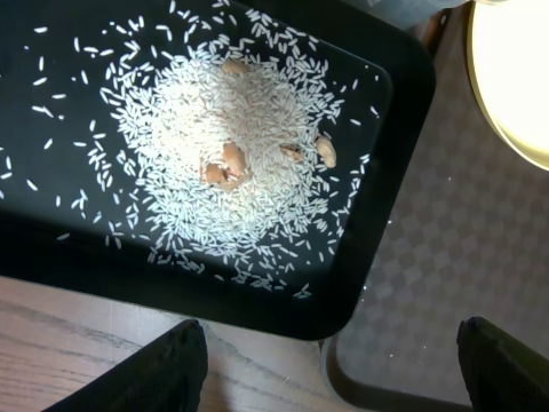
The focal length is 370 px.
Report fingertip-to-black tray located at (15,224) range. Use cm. 21.6 centimeters
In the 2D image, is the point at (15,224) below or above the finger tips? above
